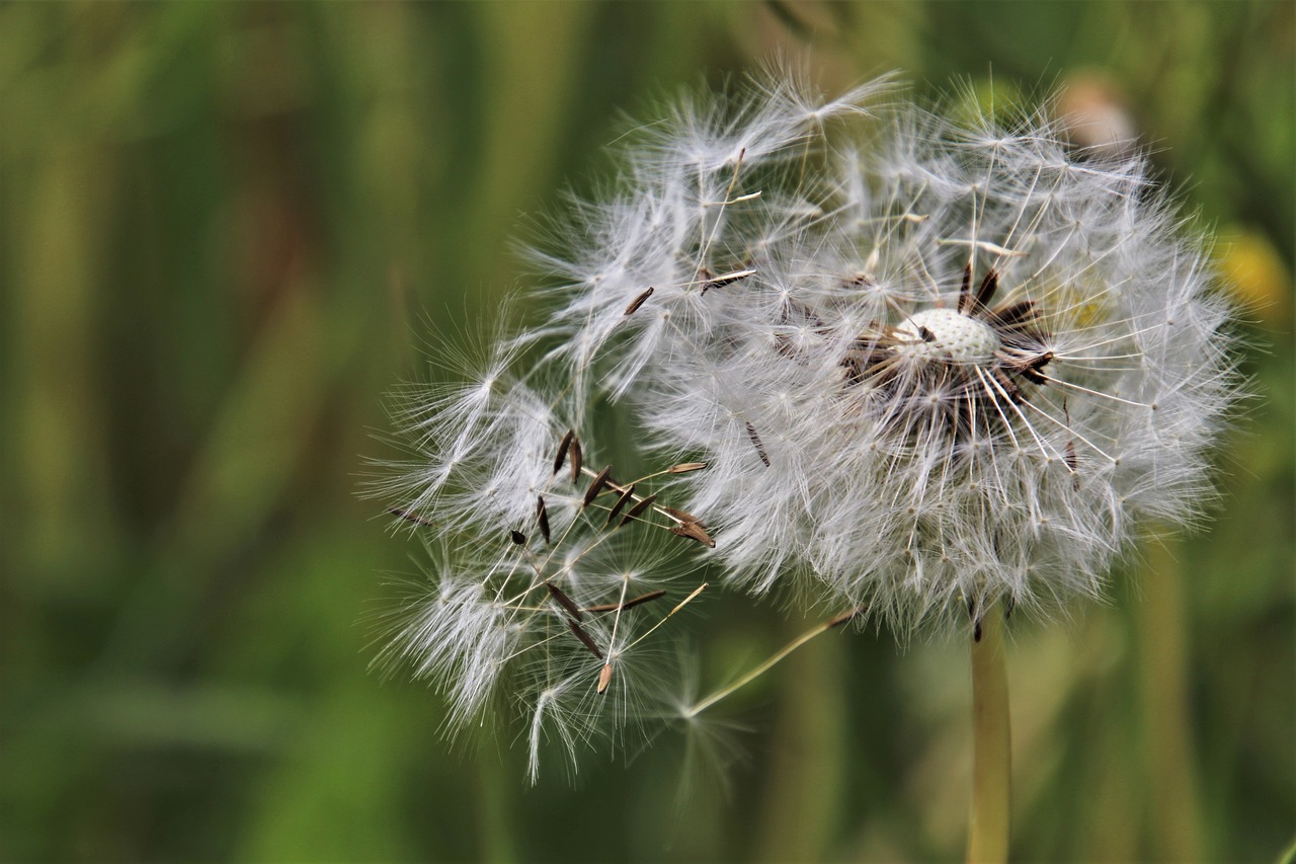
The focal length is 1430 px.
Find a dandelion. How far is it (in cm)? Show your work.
Pixel: (880, 360)
Opposite edges: (537, 295), (1223, 418)
Apparent size = sqrt((1223 - 537)^2 + (418 - 295)^2) = 697 px
True size ≈ 4.2 cm
Depth = focal length * true size / apparent size = 1430 * 4.2 / 697 = 8.6 cm
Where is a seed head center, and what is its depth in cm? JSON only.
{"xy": [948, 337], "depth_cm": 7.9}
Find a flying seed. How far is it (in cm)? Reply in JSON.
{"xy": [626, 604], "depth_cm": 8.4}
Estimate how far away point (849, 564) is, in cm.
7.9
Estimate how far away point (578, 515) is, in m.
0.087
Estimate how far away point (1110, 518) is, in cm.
8.4
